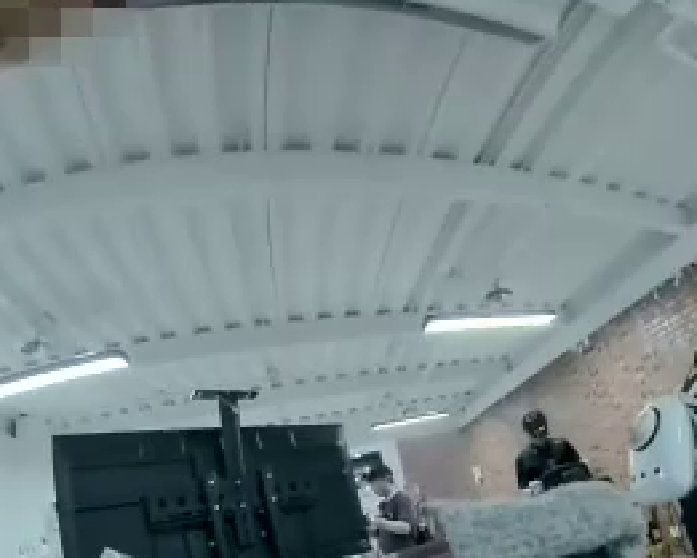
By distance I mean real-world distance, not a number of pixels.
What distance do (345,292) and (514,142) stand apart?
173.1cm

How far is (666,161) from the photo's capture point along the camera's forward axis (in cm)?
225.1

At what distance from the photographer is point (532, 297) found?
3788mm

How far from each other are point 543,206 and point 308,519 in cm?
216.9

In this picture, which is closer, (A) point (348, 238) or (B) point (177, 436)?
(B) point (177, 436)

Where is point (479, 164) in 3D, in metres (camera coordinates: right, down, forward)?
(0.698, -0.685, 2.360)

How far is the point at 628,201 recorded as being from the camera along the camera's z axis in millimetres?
2513

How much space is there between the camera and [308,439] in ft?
5.97

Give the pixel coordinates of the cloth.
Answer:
[514, 543]

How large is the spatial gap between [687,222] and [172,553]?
3.77 meters

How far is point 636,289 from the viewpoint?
9.714 ft

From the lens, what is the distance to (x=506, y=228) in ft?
9.40

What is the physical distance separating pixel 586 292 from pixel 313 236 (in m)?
2.63

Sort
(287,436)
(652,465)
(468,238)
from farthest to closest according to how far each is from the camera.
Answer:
1. (468,238)
2. (287,436)
3. (652,465)

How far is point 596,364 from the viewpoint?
341.6 centimetres

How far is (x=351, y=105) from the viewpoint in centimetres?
203.1

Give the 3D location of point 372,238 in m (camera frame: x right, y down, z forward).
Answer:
(0.155, -0.268, 2.904)

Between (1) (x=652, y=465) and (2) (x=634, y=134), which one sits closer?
(1) (x=652, y=465)
